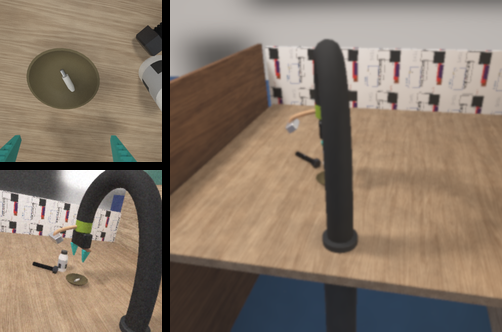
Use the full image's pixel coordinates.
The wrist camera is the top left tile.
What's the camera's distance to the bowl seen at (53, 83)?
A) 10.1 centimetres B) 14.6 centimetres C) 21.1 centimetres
C)
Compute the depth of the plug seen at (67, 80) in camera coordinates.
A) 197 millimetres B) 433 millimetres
A)
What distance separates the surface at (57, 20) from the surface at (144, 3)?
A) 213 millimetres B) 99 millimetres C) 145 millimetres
B)
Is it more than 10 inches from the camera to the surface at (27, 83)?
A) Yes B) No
B)
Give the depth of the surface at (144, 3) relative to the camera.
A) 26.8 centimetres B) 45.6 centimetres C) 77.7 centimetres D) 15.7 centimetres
D)
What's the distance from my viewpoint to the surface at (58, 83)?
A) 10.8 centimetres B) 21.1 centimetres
B)
